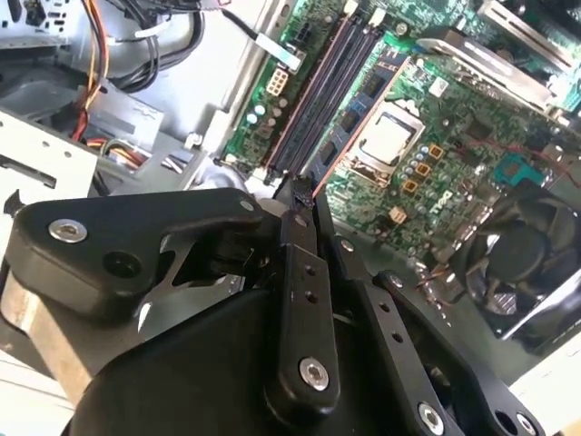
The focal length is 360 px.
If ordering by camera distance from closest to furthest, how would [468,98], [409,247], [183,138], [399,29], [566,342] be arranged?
[566,342]
[399,29]
[468,98]
[183,138]
[409,247]

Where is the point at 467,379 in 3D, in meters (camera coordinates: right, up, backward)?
(0.042, -0.038, -0.084)

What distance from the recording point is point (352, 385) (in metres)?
0.07

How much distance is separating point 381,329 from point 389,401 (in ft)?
0.06

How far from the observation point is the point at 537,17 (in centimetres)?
26.4

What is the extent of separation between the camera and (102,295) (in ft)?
0.21

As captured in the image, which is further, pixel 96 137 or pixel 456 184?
pixel 456 184

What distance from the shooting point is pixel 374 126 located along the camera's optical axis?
0.30 m

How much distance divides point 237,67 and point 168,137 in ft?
0.28

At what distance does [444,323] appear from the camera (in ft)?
0.34

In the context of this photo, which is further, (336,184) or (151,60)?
(336,184)

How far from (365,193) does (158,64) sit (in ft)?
0.68

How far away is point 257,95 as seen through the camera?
0.973 ft

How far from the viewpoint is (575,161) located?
10.92 inches

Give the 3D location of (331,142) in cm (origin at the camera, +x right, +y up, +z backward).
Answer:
(1.9, 3.4, -16.0)

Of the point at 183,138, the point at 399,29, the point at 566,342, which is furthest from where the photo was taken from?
the point at 183,138

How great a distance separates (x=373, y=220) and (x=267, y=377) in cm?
30.1

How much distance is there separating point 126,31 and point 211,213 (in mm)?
267

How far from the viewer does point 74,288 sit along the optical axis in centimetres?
6.3

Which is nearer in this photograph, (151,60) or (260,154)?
(151,60)

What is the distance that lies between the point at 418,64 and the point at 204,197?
0.24 meters

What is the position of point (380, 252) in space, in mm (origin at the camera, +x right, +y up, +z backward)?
(94, -37, -369)

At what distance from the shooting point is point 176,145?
311 millimetres
